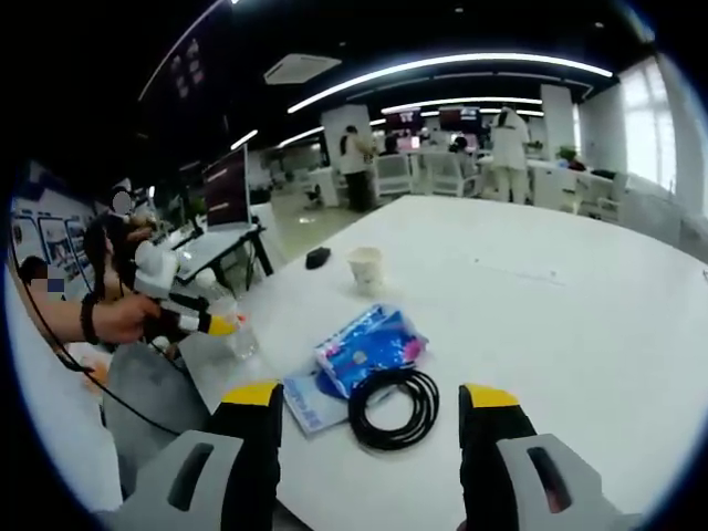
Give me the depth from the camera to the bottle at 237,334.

Roughly 35.1 centimetres.

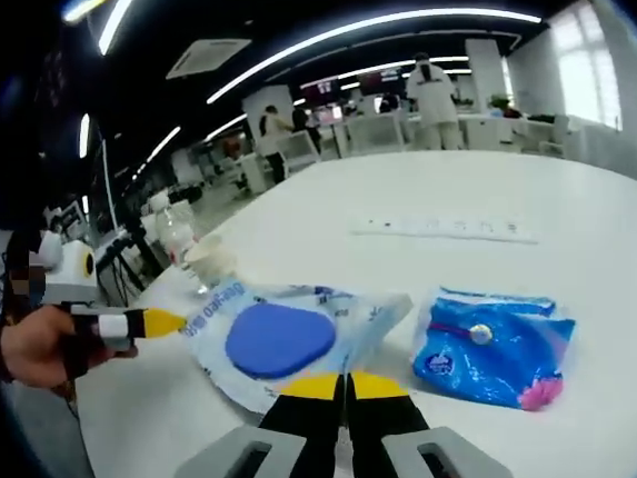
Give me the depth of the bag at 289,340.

Roughly 16.6 centimetres.

